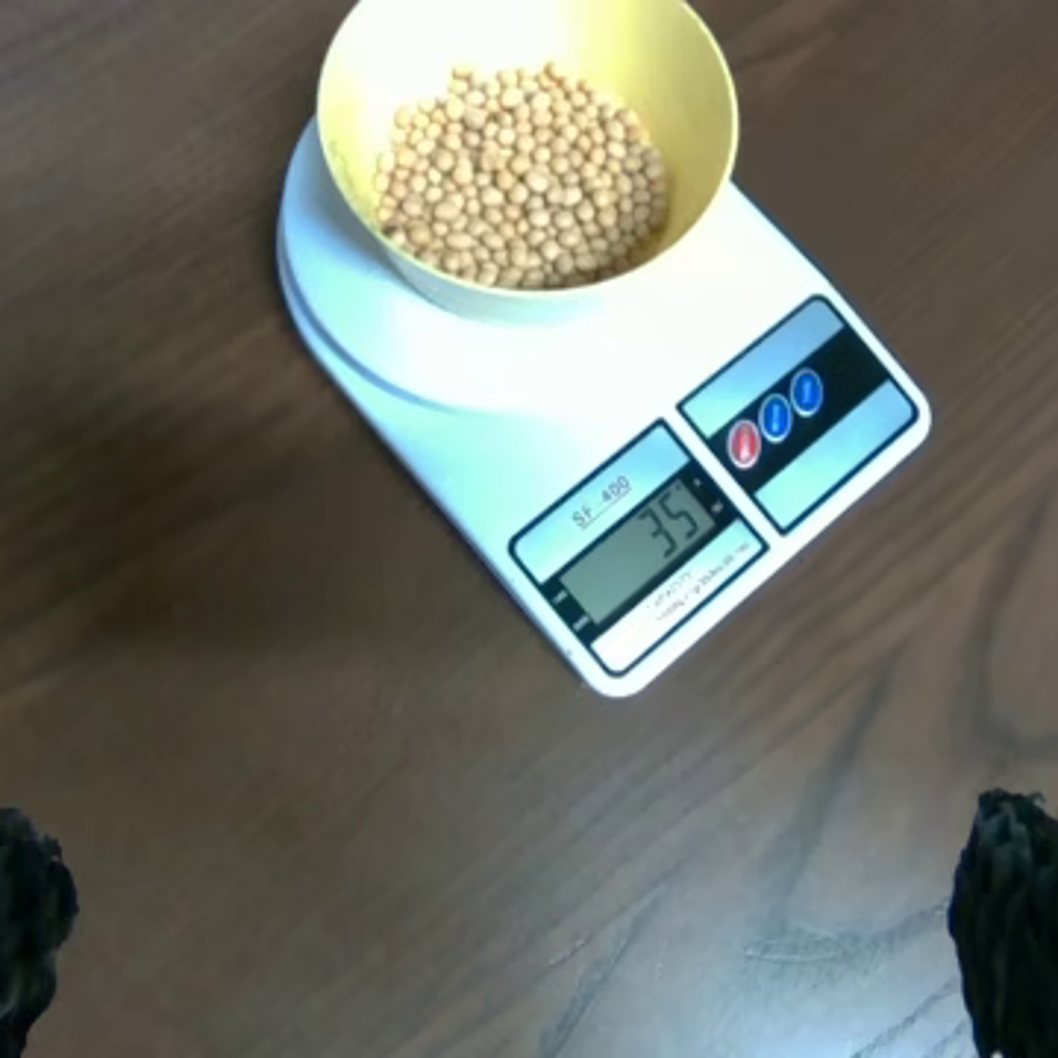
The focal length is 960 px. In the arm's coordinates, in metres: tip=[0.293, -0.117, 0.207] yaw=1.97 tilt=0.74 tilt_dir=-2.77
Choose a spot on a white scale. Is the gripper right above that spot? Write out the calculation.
White scale: pixel (642, 442)
Going straight down, the gripper lands at: (493, 828)
Offset right in the picture ≈ 0.046 m
Offset up in the picture ≈ 0.119 m
Picture right, in the arm's axes = (cos(yaw), sin(yaw)) = (cos(1.97), sin(1.97)) = (-0.389, 0.921)
Picture up, in the arm's axes = (-sin(yaw), cos(yaw)) = (-0.921, -0.389)
Move = offset right × picture right + offset up × picture up = 0.046 × (-0.389, 0.921) + 0.119 × (-0.921, -0.389) = (-0.127, -0.004) m
Target = tip + move = (0.293, -0.117) + (-0.127, -0.004) = (0.166, -0.121) m
Length of the move = √((-0.127)² + (-0.004)²) = 0.127 m
Lined up (within 0.02 m)? 0.127 ≥ 0.02, so no
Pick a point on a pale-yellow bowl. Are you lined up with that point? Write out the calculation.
Pale-yellow bowl: pixel (636, 45)
Going straight down, the gripper lands at: (493, 828)
Offset right in the picture ≈ 0.041 m
Offset up in the picture ≈ 0.234 m
Picture right, in the arm's axes = (cos(yaw), sin(yaw)) = (cos(1.97), sin(1.97)) = (-0.389, 0.921)
Picture up, in the arm's axes = (-sin(yaw), cos(yaw)) = (-0.921, -0.389)
Move = offset right × picture right + offset up × picture up = 0.041 × (-0.389, 0.921) + 0.234 × (-0.921, -0.389) = (-0.231, -0.053) m
Target = tip + move = (0.293, -0.117) + (-0.231, -0.053) = (0.062, -0.170) m
Length of the move = √((-0.231)² + (-0.053)²) = 0.237 m
Lined up (within 0.02 m)? 0.237 ≥ 0.02, so no
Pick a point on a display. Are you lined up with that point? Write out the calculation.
Display: pixel (656, 539)
Going straight down, the gripper lands at: (493, 828)
Offset right in the picture ≈ 0.051 m
Offset up in the picture ≈ 0.088 m
Picture right, in the arm's axes = (cos(yaw), sin(yaw)) = (cos(1.97), sin(1.97)) = (-0.389, 0.921)
Picture up, in the arm's axes = (-sin(yaw), cos(yaw)) = (-0.921, -0.389)
Move = offset right × picture right + offset up × picture up = 0.051 × (-0.389, 0.921) + 0.088 × (-0.921, -0.389) = (-0.101, 0.013) m
Target = tip + move = (0.293, -0.117) + (-0.101, 0.013) = (0.192, -0.104) m
Length of the move = √((-0.101)² + 0.013²) = 0.102 m
Lined up (within 0.02 m)? 0.102 ≥ 0.02, so no
